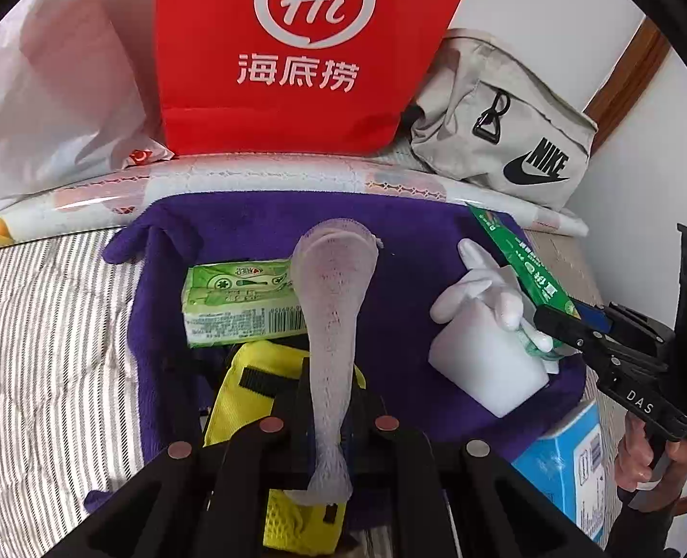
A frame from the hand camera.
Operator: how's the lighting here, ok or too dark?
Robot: ok, fairly even indoor light
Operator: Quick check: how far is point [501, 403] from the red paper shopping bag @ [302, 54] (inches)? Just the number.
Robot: 11.6
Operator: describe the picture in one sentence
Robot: Black grippers, one with a hand behind it, are over a purple cloth with a green pack, a yellow item and white items on it, with bags behind on a striped quilted surface.
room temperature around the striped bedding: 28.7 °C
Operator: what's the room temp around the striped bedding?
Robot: 28.7 °C
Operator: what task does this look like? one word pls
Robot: tidying
